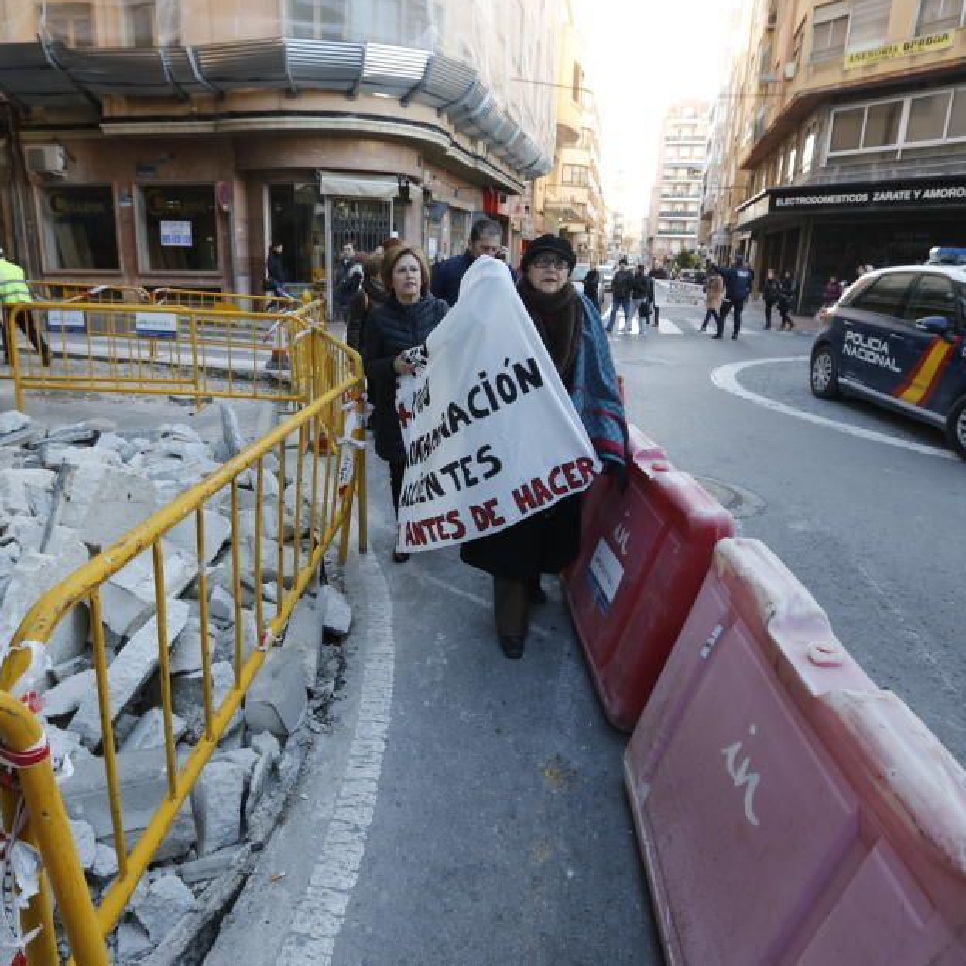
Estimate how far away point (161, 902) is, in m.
2.123
